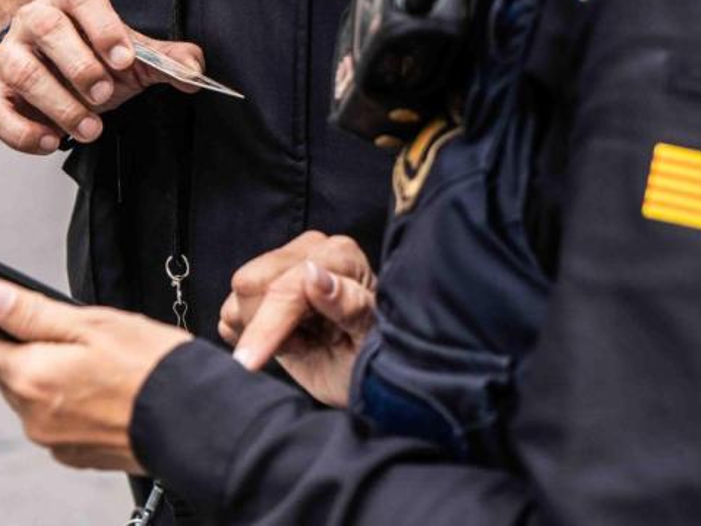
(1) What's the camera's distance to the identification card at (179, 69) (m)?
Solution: 1.519 m, roughly.
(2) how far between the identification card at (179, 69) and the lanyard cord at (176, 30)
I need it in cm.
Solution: I'd say 7.4 cm.
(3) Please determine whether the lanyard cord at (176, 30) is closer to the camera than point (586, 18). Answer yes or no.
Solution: no
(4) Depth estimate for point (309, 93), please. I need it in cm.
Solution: 154.9 cm or so.
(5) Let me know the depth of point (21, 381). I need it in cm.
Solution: Roughly 133.5 cm.
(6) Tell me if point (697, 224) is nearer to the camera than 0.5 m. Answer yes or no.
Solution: no
